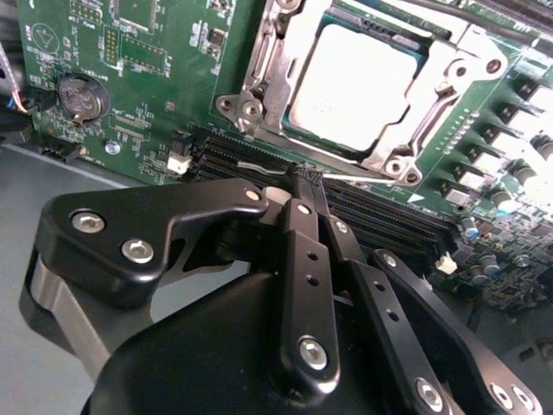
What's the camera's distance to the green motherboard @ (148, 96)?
16 cm.
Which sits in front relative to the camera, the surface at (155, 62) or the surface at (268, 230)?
The surface at (268, 230).
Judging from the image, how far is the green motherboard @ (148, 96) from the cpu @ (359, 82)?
10 cm.
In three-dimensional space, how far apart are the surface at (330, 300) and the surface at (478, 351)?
4 cm.
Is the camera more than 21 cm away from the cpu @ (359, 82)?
No.
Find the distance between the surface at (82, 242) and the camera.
7 cm.
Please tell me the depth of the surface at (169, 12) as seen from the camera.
14 cm.
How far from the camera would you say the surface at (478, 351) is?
9 cm.
